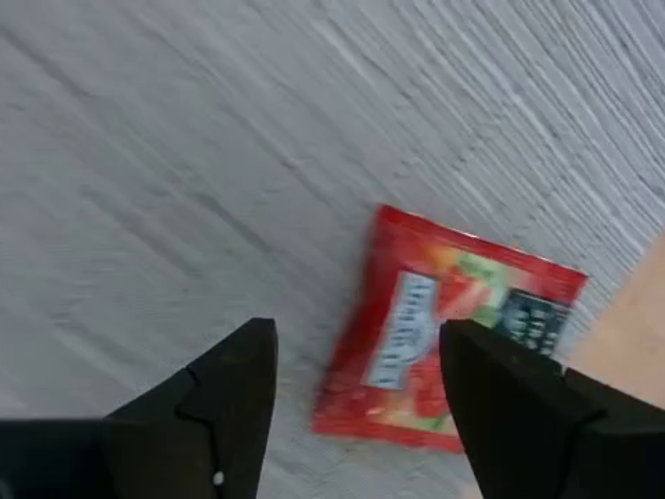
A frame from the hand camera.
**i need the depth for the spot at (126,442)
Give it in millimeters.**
About 37 mm.

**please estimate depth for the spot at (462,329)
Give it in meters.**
About 0.097 m.

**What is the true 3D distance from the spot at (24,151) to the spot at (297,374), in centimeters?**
About 8.2 cm.

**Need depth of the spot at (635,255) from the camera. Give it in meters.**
About 0.149 m.

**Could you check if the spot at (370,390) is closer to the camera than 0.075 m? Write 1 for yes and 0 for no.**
0

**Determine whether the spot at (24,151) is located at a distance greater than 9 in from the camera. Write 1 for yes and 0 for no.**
0

